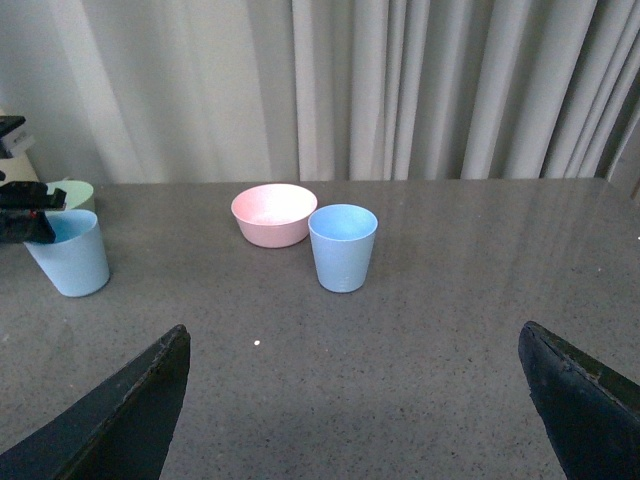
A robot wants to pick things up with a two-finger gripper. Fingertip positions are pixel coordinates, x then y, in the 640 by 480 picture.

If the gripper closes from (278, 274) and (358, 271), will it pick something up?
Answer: No

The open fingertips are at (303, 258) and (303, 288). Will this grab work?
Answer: No

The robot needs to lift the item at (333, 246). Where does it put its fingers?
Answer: [[304, 257], [379, 260]]

